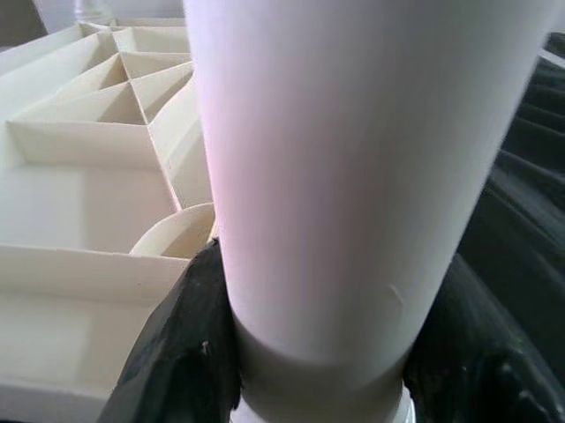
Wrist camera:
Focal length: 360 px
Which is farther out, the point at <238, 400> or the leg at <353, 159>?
point at <238, 400>

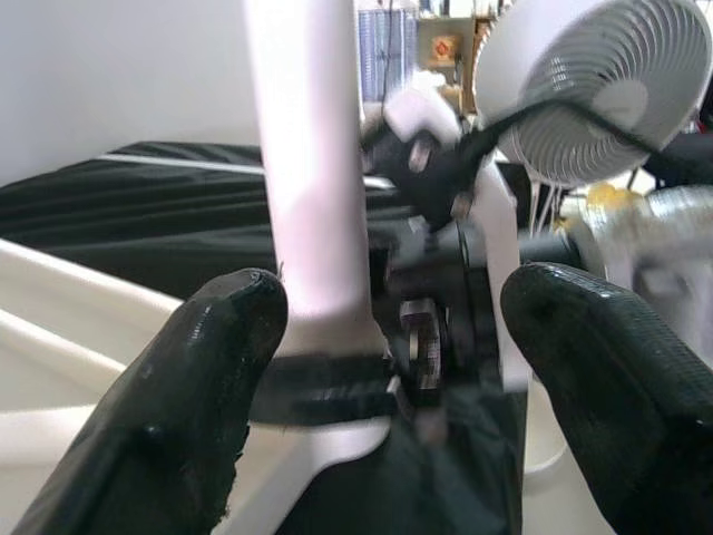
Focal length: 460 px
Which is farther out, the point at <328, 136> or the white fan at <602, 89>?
white fan at <602, 89>

